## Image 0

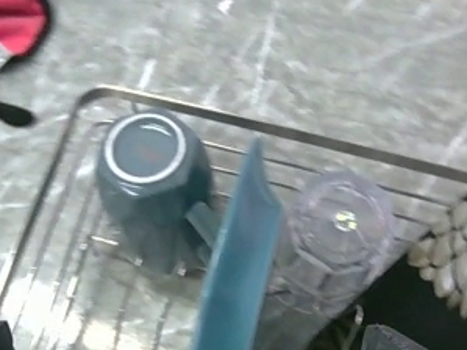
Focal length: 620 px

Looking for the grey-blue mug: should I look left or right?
left

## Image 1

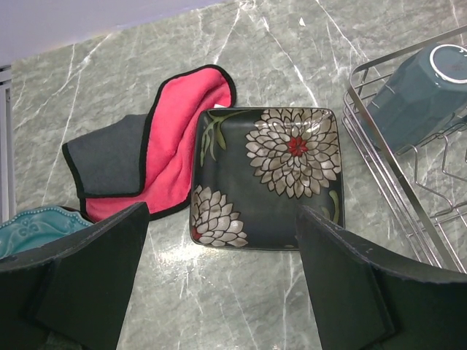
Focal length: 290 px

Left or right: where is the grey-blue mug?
right

